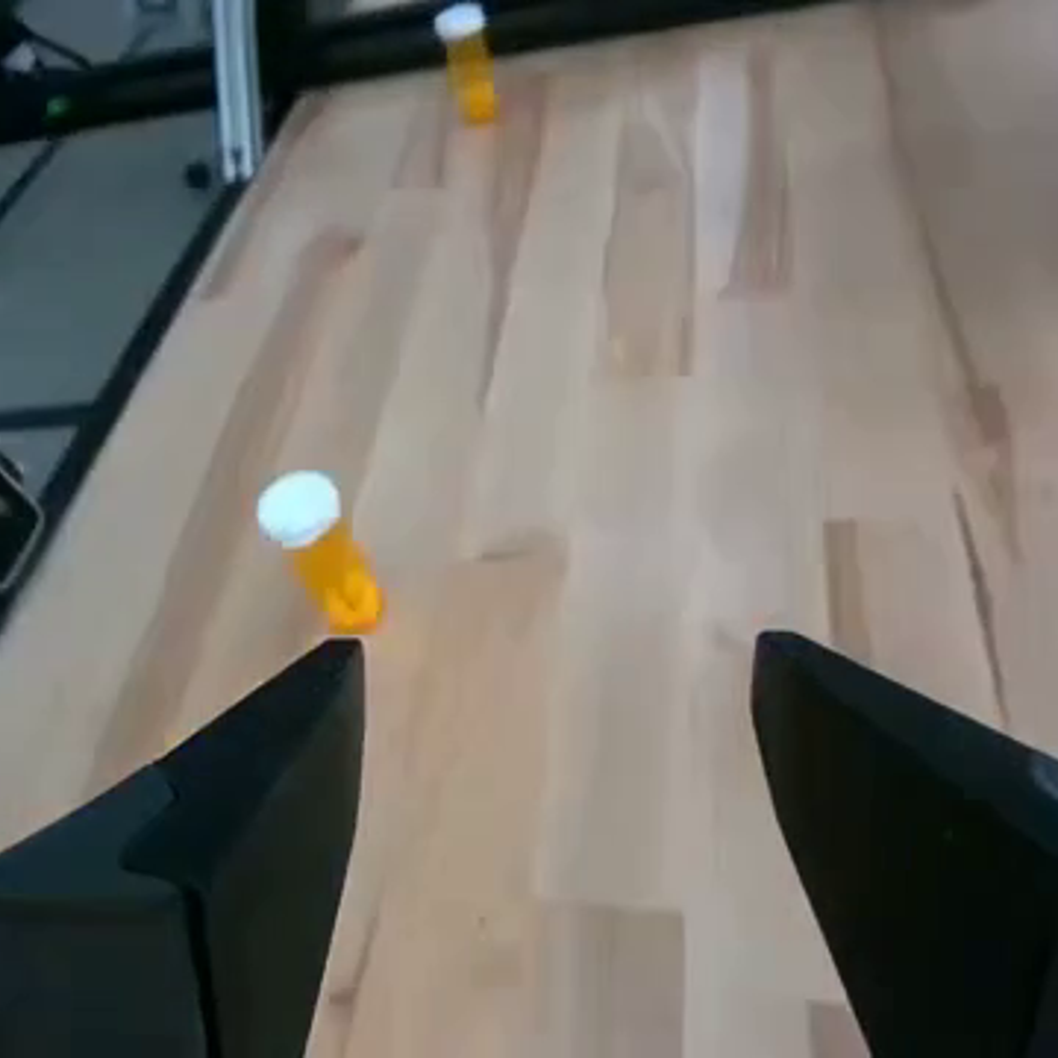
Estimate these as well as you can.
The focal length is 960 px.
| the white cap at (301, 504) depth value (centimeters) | 30.3 |
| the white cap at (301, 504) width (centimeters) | 2.6 |
